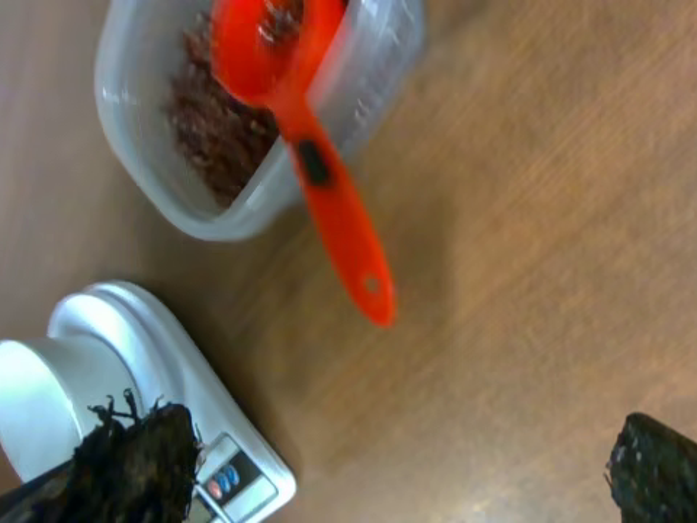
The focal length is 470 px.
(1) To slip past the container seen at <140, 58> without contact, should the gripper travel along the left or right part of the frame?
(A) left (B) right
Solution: B
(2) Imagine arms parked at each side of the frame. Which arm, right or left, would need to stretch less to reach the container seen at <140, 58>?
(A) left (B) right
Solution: A
